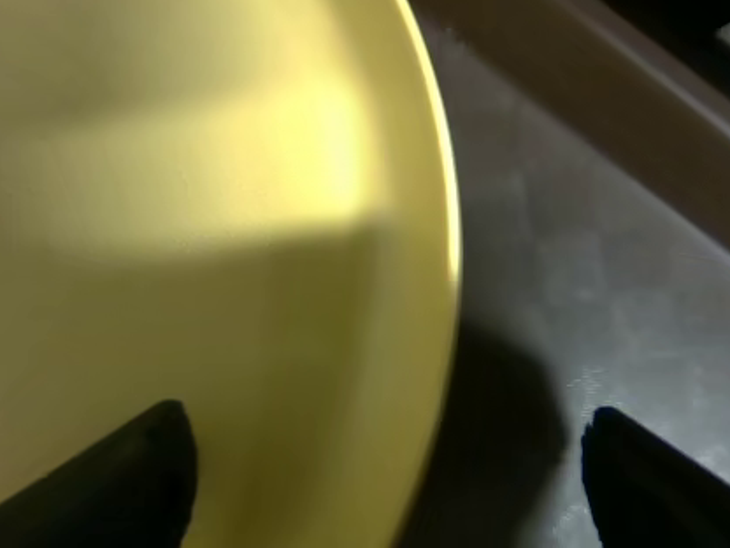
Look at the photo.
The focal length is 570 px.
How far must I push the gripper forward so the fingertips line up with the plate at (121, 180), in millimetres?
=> 25 mm.
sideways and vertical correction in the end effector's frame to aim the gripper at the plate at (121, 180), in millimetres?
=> 47 mm left, 36 mm up.
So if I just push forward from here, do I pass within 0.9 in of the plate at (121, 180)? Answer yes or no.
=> No.
